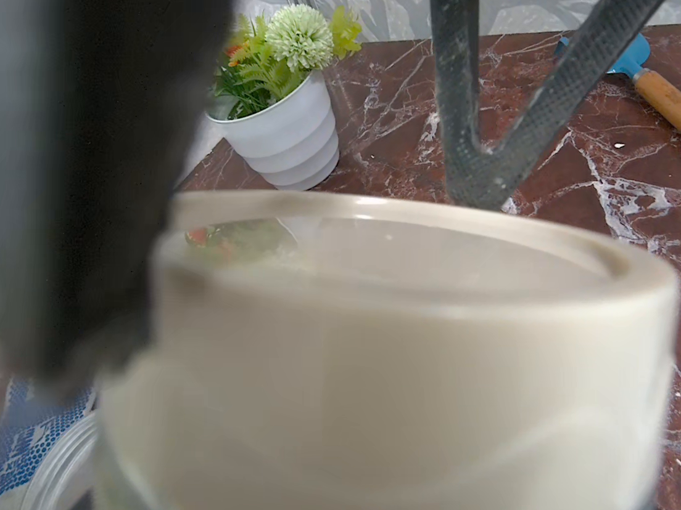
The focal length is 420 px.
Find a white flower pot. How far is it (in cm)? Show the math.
Location: (284, 138)
Endpoints: (243, 158), (334, 119)
Span in pixels = √((334 - 243)² + (158 - 119)²) = 99 px
Actual span ≈ 10.4 cm
Depth = focal length · actual span / span in pixels = 420 · 10.4 / 99 = 44.1 cm
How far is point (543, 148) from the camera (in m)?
0.105
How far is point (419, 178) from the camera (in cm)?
44.1
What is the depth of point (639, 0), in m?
0.093
